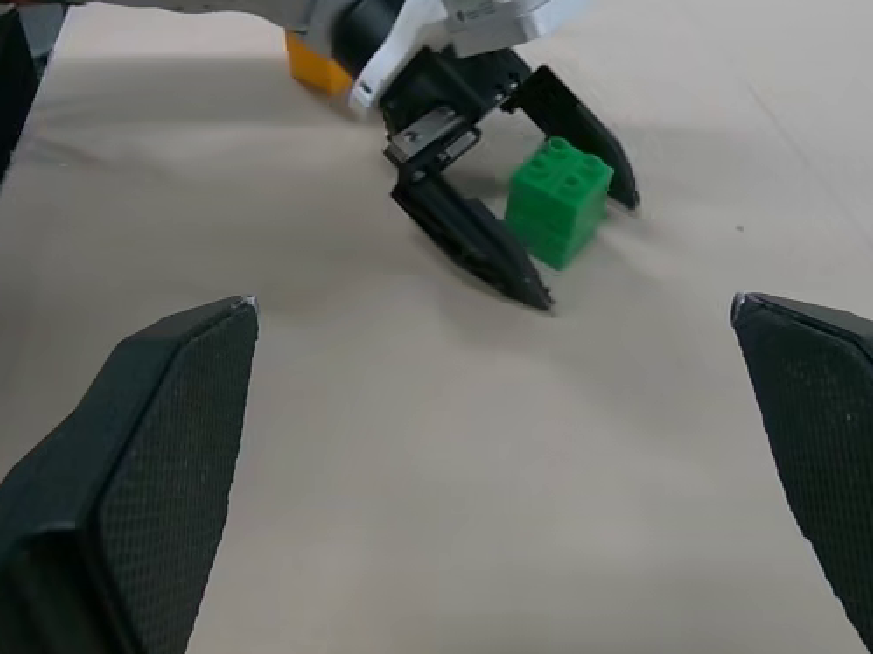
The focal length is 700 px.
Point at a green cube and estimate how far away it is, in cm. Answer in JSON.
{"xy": [557, 193], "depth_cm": 26.3}
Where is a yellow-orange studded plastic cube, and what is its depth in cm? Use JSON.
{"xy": [312, 70], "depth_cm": 35.0}
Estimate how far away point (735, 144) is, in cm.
34.0
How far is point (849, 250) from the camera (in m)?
0.292
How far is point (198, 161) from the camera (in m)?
0.313
